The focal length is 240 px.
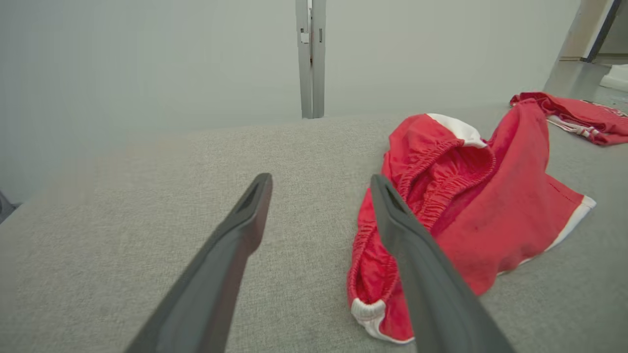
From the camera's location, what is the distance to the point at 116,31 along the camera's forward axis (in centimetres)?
55.5

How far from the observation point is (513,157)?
21.3 cm

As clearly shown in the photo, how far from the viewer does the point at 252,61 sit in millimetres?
667

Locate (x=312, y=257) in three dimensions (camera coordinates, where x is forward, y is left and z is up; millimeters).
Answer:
(206, 3, -79)

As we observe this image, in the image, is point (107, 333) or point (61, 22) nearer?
point (107, 333)

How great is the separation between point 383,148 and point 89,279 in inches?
13.95

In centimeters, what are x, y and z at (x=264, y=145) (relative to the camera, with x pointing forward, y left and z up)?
(36.6, 7.8, 3.3)

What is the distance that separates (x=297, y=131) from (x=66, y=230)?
1.046 ft

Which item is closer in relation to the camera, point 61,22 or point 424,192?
point 424,192

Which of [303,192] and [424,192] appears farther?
[303,192]

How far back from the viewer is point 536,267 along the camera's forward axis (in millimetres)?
199

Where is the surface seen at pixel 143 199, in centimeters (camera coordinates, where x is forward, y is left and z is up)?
(27.1, 20.1, -3.7)

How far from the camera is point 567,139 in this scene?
38.0 cm

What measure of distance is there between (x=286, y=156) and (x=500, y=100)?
3.329 ft

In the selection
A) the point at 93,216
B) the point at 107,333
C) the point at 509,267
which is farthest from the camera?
the point at 93,216

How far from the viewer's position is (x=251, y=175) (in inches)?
11.84

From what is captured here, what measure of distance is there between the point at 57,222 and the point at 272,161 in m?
0.25

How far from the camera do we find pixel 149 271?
197 millimetres

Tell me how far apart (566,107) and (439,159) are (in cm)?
42.0

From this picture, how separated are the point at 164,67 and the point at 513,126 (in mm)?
753

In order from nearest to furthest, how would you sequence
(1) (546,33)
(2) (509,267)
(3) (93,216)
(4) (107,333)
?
(4) (107,333) → (2) (509,267) → (3) (93,216) → (1) (546,33)

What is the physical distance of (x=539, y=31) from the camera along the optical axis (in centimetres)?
81.2

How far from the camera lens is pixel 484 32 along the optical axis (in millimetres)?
771
